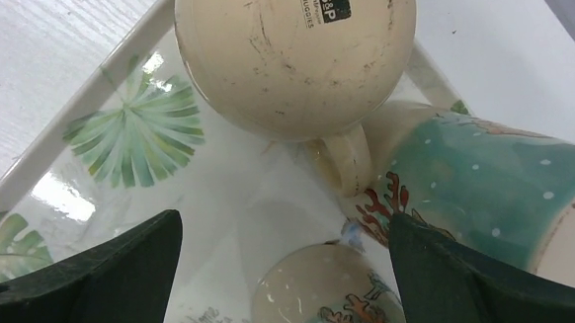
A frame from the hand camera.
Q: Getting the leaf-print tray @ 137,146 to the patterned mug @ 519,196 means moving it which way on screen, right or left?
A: right
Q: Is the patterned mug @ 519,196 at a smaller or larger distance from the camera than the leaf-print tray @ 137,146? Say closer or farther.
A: closer
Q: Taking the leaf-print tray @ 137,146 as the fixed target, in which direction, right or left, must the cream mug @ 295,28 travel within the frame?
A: left
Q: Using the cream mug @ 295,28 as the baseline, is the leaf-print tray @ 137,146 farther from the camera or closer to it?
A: farther
